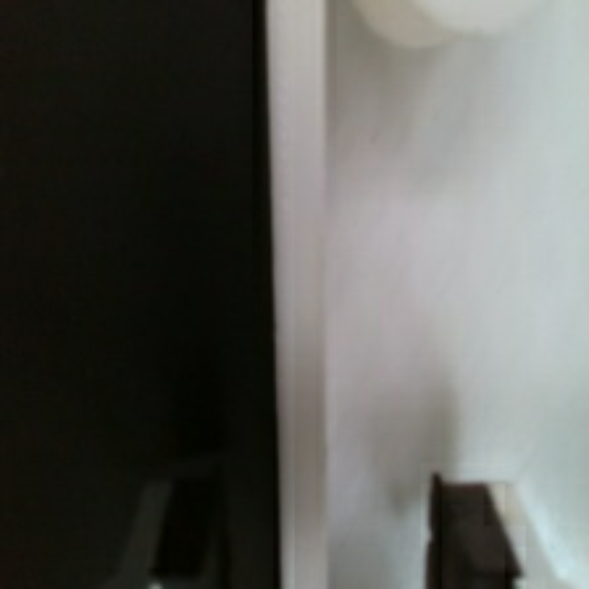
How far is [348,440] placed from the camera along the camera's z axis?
87 millimetres

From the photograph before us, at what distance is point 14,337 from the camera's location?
0.08 metres

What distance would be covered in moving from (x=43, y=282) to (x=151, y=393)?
0.02 m

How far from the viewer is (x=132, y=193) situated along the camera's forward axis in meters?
0.08

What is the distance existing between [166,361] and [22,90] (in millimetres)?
37

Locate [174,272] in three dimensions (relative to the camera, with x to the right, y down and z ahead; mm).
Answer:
(-24, -2, 80)

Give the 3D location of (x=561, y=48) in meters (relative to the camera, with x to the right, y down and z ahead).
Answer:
(0.048, -0.025, 0.077)

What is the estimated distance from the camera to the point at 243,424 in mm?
79

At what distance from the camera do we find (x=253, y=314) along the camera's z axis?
0.08m

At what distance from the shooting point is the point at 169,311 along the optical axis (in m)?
0.08

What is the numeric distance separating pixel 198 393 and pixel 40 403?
1.32 inches

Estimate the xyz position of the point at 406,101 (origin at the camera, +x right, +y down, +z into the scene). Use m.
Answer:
(0.020, -0.020, 0.077)

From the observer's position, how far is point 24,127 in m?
0.07

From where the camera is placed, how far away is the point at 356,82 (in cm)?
7.6

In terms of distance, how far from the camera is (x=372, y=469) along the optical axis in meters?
0.09

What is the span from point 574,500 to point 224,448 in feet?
0.26

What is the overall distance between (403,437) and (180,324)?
0.157 feet
